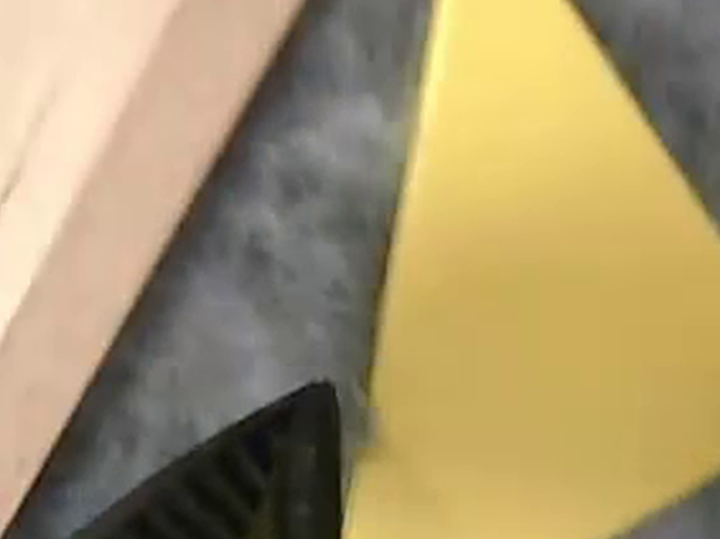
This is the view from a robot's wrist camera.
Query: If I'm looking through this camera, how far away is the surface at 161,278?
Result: Approx. 12.6 cm
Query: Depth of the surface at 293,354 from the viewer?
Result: Approx. 13.0 cm
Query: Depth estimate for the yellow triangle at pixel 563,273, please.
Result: Approx. 11.4 cm
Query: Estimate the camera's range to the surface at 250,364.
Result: Approx. 13.0 cm
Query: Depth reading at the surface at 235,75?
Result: Approx. 10.8 cm
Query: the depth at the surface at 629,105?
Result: Approx. 10.8 cm
